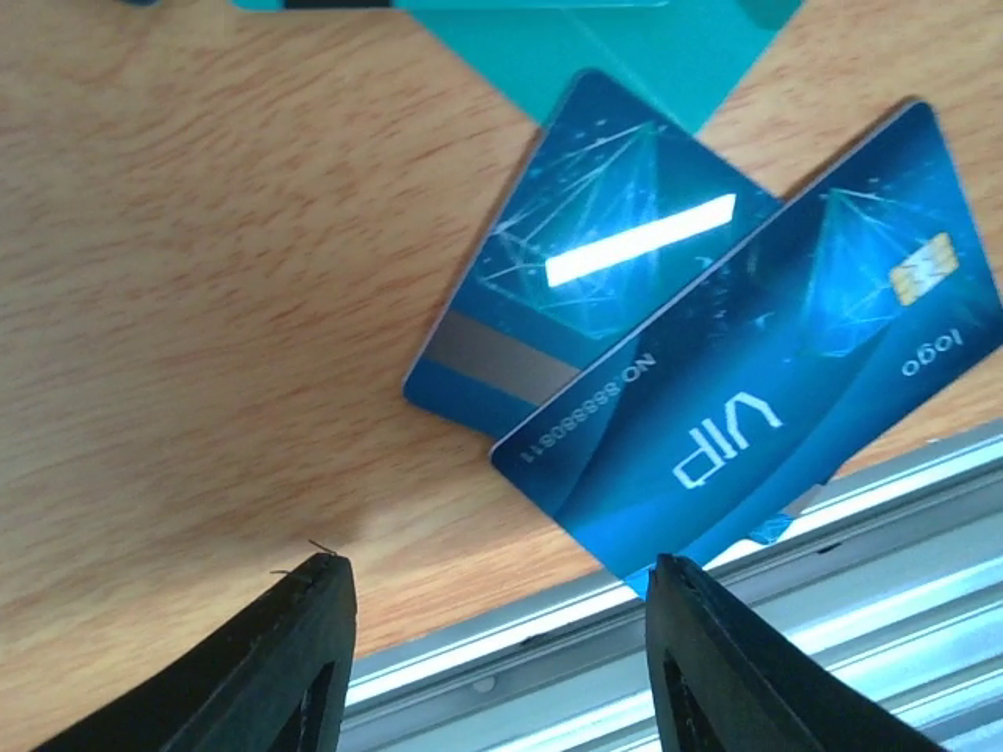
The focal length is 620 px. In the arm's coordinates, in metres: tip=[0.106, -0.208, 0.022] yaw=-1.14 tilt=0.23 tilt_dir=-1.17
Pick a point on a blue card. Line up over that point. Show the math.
Blue card: at (854, 304)
Going straight down, the gripper lands at: (481, 522)
Offset right in the image ~ 0.064 m
Offset up in the image ~ 0.038 m
Image right, in the arm's axes = (cos(yaw), sin(yaw)) = (cos(-1.14), sin(-1.14)) = (0.418, -0.909)
Image up, in the arm's axes = (-sin(yaw), cos(yaw)) = (0.909, 0.418)
Move = offset right * image right + offset up * image up = 0.064 * (0.418, -0.909) + 0.038 * (0.909, 0.418) = (0.061, -0.042) m
Goal = tip + move = (0.106, -0.208) + (0.061, -0.042) = (0.167, -0.250) m
Length of the move = sqrt(0.061**2 + (-0.042)**2) = 0.074 m
Lined up before the move (within 0.02 m)? 0.074 >= 0.02, so no
